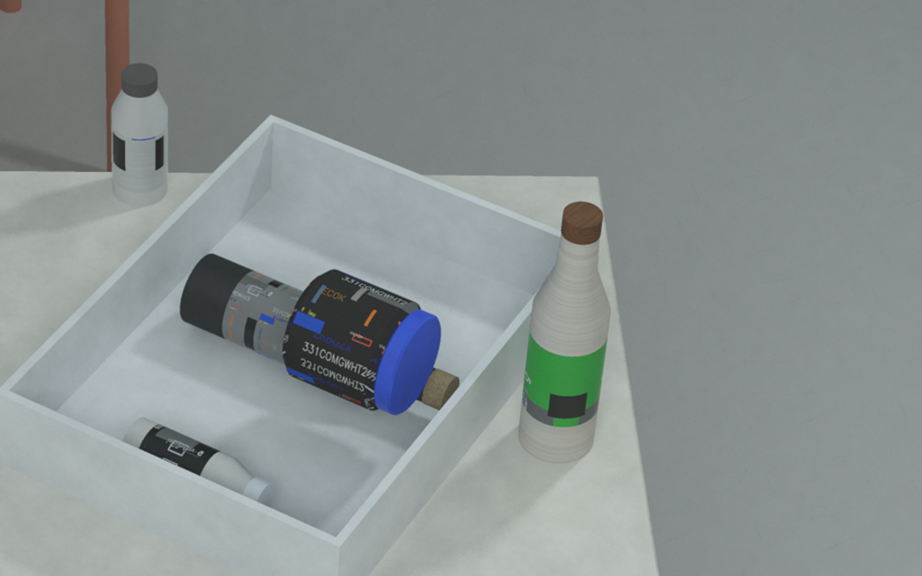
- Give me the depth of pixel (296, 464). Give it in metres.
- I'd say 2.4 meters.
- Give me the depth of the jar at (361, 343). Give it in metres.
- I'd say 2.3 meters.
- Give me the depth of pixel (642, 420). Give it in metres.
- I'd say 3.5 meters.
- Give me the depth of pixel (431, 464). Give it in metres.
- I'd say 2.3 meters.
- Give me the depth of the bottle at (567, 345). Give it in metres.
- I'd say 2.3 meters.
